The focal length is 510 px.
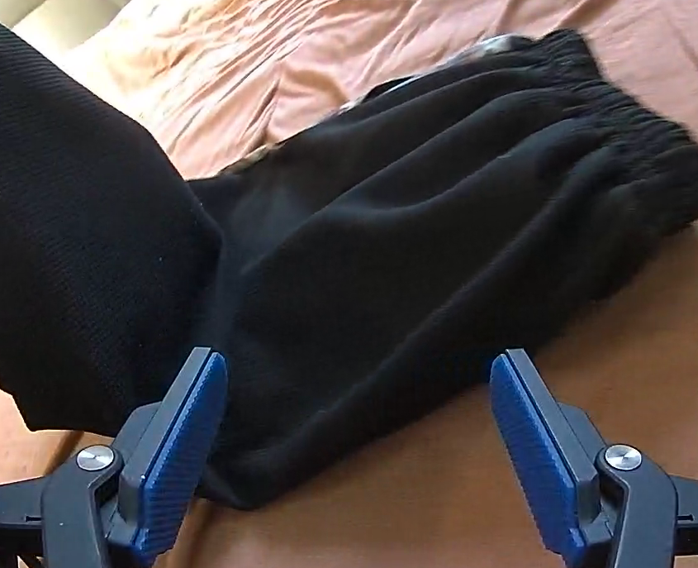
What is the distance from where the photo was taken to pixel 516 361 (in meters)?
0.11

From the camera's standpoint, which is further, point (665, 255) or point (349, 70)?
point (349, 70)

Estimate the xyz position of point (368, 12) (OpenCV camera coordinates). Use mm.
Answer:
(19, -274, 494)

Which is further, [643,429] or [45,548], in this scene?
[643,429]

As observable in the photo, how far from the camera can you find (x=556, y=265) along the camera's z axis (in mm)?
175

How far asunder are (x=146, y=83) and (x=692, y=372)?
102.2cm

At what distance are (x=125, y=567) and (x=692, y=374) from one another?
17.6cm

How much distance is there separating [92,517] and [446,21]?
0.43 meters

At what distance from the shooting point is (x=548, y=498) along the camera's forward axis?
3.20 inches

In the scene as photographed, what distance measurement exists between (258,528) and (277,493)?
0.068 ft

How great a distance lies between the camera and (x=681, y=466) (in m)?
0.14

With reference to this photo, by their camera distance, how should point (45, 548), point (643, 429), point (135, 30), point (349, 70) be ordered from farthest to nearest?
1. point (135, 30)
2. point (349, 70)
3. point (643, 429)
4. point (45, 548)

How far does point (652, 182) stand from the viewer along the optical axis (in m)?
0.16

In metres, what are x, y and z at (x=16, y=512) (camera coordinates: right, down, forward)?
(-0.054, 0.039, 0.070)

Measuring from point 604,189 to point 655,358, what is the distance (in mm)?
63

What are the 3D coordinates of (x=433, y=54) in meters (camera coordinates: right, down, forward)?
(0.064, -0.175, 0.380)

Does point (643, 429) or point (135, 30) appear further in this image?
point (135, 30)

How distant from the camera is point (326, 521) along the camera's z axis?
0.21m

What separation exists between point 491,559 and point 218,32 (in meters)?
0.88

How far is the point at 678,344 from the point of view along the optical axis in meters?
0.17

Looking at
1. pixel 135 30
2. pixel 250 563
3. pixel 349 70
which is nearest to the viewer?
pixel 250 563

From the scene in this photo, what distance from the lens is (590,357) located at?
185mm

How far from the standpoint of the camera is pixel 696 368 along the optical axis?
0.16 meters
